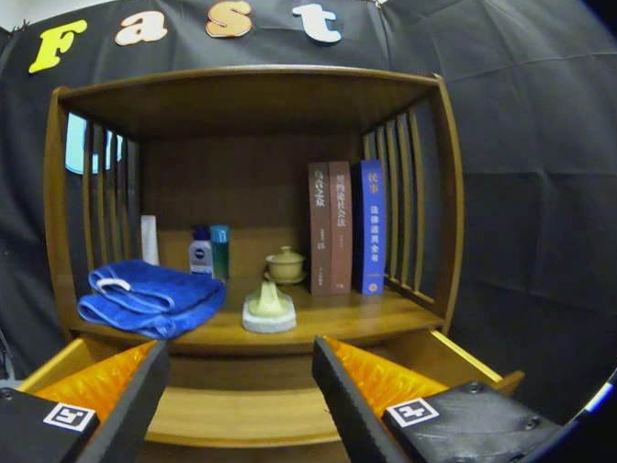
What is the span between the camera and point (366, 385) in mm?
100

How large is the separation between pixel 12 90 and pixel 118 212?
113.5 centimetres

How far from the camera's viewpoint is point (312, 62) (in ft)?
3.358

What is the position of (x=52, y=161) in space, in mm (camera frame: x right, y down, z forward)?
(-328, -106, 278)

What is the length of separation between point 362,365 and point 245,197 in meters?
0.582

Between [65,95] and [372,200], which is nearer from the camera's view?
[65,95]

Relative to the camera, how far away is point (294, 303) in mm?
498

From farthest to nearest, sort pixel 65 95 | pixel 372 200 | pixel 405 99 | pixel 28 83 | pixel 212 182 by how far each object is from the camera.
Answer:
pixel 28 83 → pixel 212 182 → pixel 372 200 → pixel 405 99 → pixel 65 95

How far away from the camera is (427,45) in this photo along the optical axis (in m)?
0.944

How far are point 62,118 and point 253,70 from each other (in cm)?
28.2

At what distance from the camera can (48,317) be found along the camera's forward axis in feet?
2.745

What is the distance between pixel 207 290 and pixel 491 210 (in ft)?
2.788

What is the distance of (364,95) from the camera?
1.332ft

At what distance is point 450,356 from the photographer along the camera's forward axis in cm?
32.2

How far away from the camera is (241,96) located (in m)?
0.391

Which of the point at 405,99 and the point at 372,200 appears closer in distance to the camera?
the point at 405,99

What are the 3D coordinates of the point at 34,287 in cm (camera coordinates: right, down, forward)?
(-107.1, 28.6, 81.2)

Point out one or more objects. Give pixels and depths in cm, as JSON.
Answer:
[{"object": "countertop", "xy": [344, 317], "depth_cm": 43.3}, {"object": "pulled-out drawer", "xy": [243, 415], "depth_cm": 31.6}, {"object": "square black-and-white marker tag", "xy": [70, 417], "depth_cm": 4.8}]
